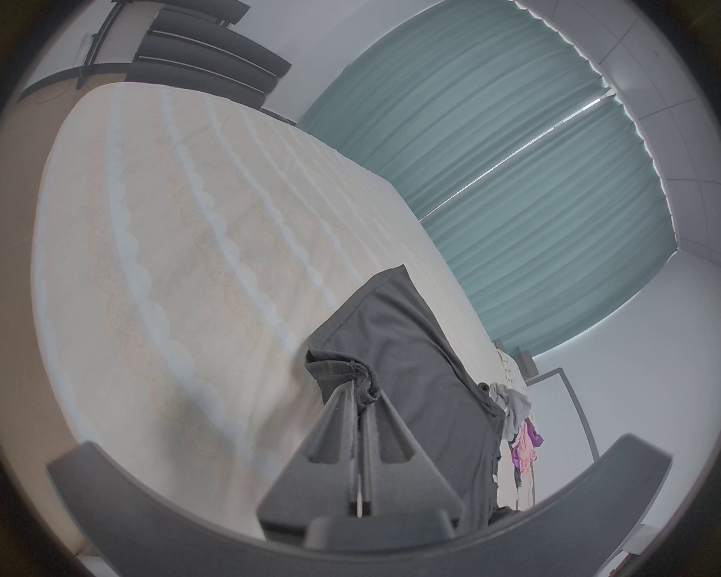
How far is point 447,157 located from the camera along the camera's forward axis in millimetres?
1270

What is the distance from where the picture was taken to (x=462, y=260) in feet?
4.913

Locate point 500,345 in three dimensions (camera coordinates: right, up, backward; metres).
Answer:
(1.337, -0.545, -1.570)

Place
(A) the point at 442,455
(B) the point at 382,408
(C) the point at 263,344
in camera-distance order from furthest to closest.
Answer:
(A) the point at 442,455, (C) the point at 263,344, (B) the point at 382,408

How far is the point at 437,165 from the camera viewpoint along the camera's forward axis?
1325 millimetres

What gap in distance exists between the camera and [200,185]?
5.60 inches

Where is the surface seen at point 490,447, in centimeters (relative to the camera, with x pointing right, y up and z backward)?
(32.7, -39.8, -34.2)

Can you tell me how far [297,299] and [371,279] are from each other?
144 millimetres

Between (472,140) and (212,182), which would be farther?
(472,140)

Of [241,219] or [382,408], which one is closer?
[382,408]

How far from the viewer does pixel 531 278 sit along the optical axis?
128.5 centimetres

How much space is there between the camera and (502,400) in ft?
1.772

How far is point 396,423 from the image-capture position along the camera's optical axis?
0.207ft

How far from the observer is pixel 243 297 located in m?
0.136

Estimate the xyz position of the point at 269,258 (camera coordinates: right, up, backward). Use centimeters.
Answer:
(-8.6, 2.8, -17.3)

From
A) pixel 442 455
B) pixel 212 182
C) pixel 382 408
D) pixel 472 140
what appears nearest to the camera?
pixel 382 408

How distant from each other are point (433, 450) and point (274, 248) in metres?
0.312

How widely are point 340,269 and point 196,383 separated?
0.198 metres

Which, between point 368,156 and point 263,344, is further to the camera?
point 368,156

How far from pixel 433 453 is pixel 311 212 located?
373mm

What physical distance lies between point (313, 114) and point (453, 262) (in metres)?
2.019

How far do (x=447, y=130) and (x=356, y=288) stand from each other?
1.694m

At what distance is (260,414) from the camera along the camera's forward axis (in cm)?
10.4
